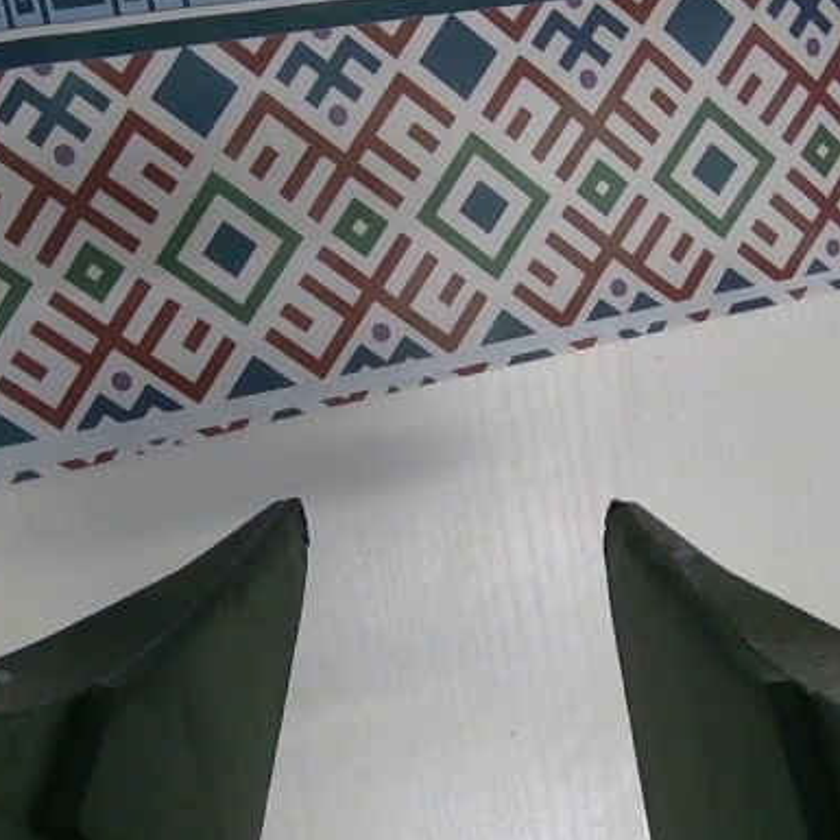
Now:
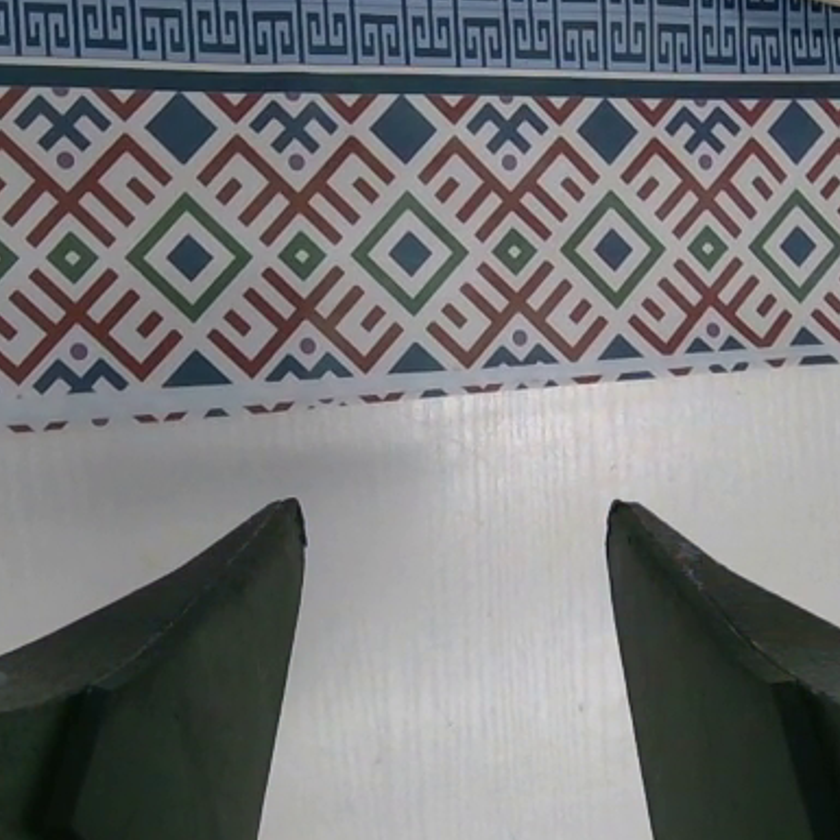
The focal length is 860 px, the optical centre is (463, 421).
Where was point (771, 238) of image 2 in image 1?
[680, 164]
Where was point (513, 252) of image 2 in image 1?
[359, 228]
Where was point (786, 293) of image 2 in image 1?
[705, 229]
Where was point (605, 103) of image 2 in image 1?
[451, 21]
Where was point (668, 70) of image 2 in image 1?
out of view
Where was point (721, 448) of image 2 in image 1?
[642, 425]
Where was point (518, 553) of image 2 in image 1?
[415, 580]
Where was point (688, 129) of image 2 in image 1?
[562, 40]
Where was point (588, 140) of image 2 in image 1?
[435, 72]
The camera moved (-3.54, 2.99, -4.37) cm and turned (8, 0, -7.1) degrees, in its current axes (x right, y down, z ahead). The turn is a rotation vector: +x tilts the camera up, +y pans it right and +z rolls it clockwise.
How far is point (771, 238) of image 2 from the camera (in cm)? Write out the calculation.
Same point in image 1: (680, 164)
Lens distortion: small
Without the rotation = (680, 164) rotated by (-8, 0, 7.1) degrees = (696, 318)
Shift in y = 318 − 238 = 80 px
Pixels from centre = 318 − 421 = -103 px
Depth = (focal length × move down − pixels from centre × move ahead) / shift = (860 × 2.99 − (-103) × (-4.37)) / 80 = (2571.4 − 450.11) / 80 = 2121.29 / 80 = 26.5 cm
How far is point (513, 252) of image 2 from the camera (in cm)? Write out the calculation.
Same point in image 1: (359, 228)
Lens distortion: small
Without the rotation = (359, 228) rotated by (-8, 0, 7.1) degrees = (378, 340)
Shift in x = 378 − 513 = -135 px
Pixels from centre = 378 − 463 = -85 px
Depth = (focal length × move right − pixels from centre × move ahead) / shift = (860 × (-3.54) − (-85) × (-4.37)) / (-135) = (-3044.4 − 371.45) / (-135) = -3415.85 / (-135) = 25.3 cm
